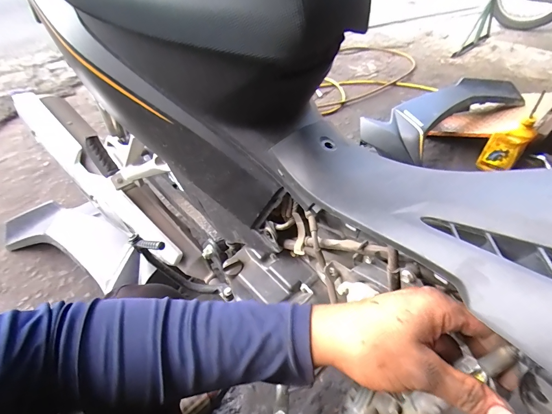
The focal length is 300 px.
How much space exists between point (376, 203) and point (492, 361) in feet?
0.470

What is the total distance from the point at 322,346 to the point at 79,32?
44.5cm

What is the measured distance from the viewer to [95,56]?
1.313ft

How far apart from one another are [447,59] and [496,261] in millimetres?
2152

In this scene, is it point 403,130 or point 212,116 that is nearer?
point 212,116

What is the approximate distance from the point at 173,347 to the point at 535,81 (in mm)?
2238

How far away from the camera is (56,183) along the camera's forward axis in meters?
1.156

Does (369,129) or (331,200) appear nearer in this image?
(331,200)

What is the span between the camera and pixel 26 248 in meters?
0.953

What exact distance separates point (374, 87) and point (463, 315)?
5.354 feet

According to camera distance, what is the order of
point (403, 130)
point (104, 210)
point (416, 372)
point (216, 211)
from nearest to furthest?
point (416, 372) → point (216, 211) → point (104, 210) → point (403, 130)

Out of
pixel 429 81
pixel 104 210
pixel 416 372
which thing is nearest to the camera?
pixel 416 372

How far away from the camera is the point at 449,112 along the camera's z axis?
112.0 centimetres

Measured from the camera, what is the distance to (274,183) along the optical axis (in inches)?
14.51

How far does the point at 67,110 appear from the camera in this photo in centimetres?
68.7

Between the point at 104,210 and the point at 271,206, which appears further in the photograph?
the point at 104,210

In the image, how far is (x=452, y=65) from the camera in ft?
5.981

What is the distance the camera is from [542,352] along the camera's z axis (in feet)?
0.515

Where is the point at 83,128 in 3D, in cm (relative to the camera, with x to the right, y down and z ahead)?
(-43.1, -17.7, 68.1)

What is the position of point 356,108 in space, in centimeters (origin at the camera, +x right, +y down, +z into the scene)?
(40.8, -50.0, 153.6)

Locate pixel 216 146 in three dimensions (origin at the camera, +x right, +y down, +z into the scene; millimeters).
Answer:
(-74, -75, 377)

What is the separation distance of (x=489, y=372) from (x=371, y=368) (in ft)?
0.276

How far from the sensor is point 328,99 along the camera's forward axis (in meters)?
1.654
